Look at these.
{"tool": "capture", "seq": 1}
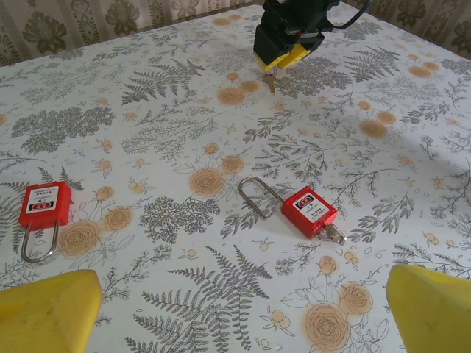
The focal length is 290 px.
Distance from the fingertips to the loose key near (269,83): 17.1 in.
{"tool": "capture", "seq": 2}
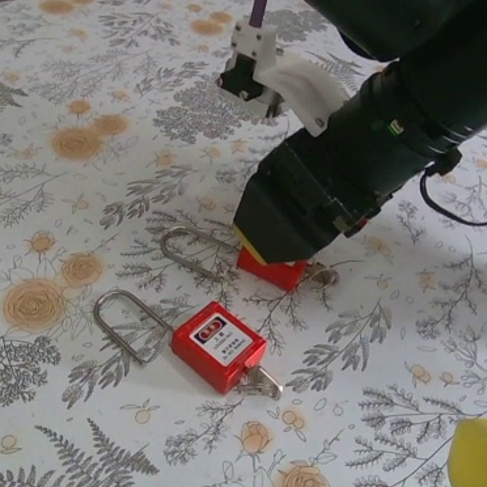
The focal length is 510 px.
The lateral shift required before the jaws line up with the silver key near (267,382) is 1.5 in to the right.
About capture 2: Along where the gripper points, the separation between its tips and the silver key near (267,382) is 6.6 in.
